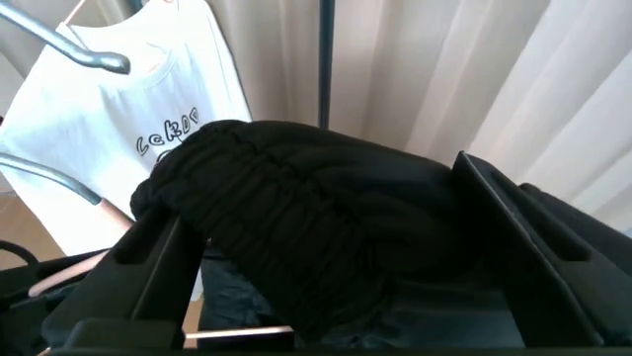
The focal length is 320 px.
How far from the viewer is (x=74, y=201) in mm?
487

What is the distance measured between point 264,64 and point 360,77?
0.746 ft

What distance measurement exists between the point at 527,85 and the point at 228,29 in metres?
0.64

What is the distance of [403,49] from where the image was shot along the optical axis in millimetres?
664

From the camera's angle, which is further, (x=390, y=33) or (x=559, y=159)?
(x=559, y=159)

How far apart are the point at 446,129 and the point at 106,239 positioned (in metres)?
0.80

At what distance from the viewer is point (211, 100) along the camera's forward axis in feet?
2.31

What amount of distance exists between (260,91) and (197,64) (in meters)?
0.19

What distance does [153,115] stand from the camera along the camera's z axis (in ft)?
1.84

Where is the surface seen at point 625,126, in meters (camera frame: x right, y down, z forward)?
(0.720, -0.120, 0.716)

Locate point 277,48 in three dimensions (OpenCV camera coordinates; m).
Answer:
(-0.076, -0.293, 0.721)

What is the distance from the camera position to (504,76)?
2.193 feet

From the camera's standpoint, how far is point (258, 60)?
72.3cm

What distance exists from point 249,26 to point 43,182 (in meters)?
0.45

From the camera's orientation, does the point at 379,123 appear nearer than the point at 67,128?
No

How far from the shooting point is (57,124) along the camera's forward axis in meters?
0.44

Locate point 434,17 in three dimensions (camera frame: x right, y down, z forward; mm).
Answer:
(233, -304, 596)

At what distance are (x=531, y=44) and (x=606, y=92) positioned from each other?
22.2cm

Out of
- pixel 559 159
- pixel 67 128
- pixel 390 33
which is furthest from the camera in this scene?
pixel 559 159

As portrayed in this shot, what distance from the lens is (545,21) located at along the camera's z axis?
1.839 feet

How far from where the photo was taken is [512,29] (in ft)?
1.92

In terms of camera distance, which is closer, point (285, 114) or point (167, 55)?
point (167, 55)

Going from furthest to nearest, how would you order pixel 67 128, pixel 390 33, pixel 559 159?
1. pixel 559 159
2. pixel 390 33
3. pixel 67 128
